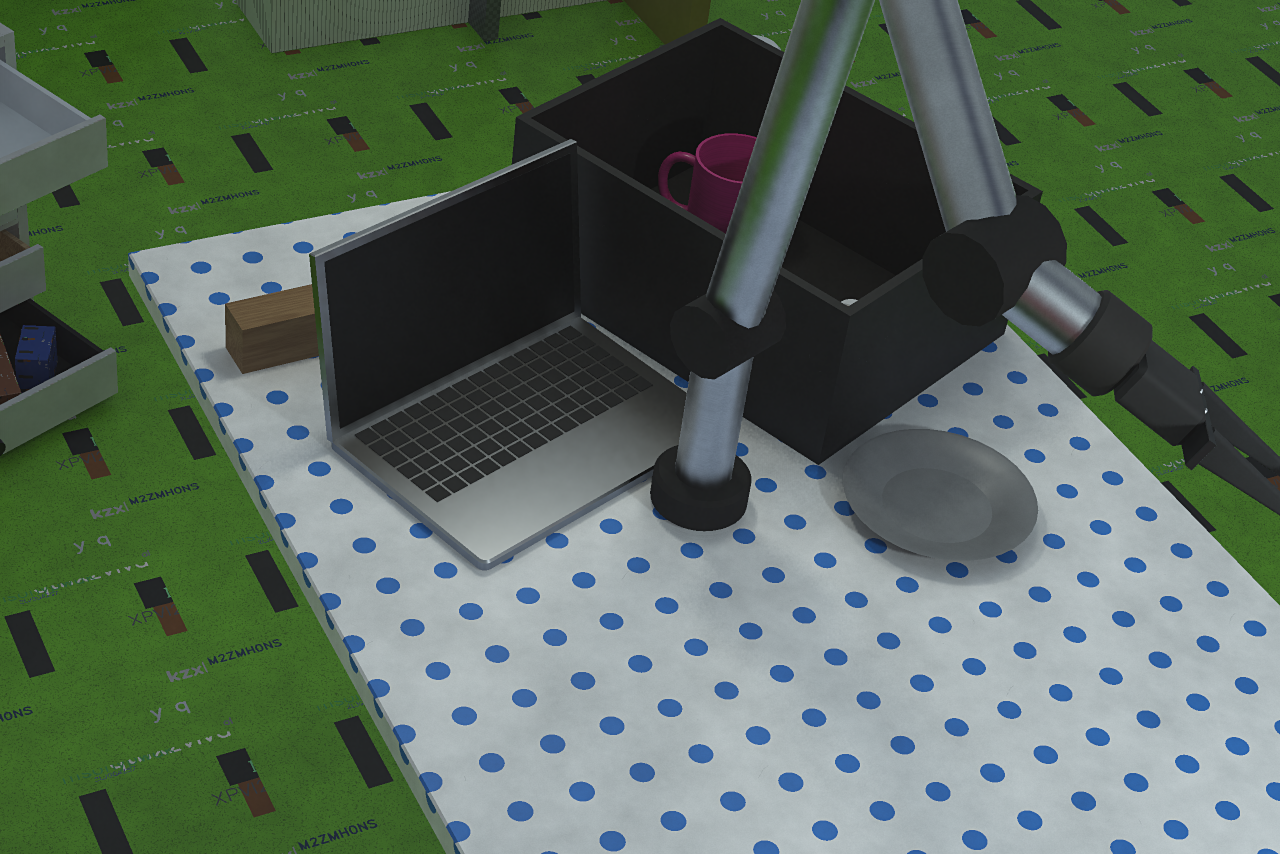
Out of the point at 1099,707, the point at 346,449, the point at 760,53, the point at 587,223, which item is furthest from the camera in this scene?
the point at 760,53

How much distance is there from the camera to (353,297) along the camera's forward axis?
194.1 centimetres

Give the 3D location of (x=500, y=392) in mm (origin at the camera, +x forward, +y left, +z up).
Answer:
(2066, 127, 31)

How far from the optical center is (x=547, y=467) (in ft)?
6.547

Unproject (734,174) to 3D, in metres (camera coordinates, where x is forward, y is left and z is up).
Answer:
(2.300, -0.096, 0.256)

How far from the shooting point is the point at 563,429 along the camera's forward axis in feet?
6.680

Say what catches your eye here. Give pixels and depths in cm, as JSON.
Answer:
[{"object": "plate", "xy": [940, 494], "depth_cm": 203.9}, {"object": "laptop", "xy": [484, 364], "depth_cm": 209.6}]

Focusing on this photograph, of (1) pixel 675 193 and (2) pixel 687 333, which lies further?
(1) pixel 675 193

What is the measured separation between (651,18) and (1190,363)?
1.308 metres

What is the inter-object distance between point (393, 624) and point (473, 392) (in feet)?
0.965

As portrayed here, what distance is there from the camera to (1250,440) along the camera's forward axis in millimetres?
1557

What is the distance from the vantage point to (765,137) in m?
1.723

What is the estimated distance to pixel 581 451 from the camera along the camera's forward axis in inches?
79.42

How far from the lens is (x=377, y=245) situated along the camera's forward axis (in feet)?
6.355

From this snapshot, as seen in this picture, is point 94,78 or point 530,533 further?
point 94,78

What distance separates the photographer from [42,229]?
3.768 m

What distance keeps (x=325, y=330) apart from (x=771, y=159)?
0.438m

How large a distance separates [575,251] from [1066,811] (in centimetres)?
70.5
